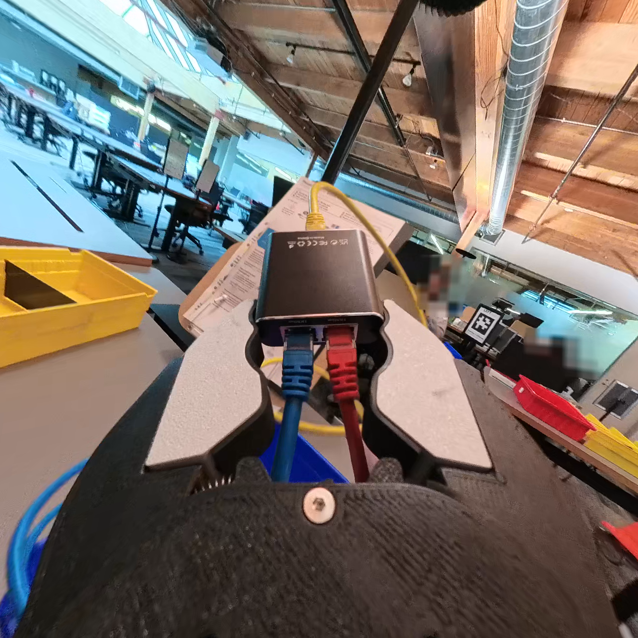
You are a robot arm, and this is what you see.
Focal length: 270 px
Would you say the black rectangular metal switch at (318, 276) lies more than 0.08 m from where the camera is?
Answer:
yes
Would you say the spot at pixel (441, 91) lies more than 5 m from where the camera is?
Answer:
no
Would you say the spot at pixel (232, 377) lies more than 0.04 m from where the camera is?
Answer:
yes
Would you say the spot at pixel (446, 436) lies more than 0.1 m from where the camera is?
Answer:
no
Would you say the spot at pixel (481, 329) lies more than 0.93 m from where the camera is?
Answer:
yes
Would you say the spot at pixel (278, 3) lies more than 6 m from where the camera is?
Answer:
no
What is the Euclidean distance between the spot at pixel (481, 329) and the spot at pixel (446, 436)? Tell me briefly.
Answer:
~2.543 m
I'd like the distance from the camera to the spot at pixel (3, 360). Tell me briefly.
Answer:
Roughly 0.396 m from the viewpoint.
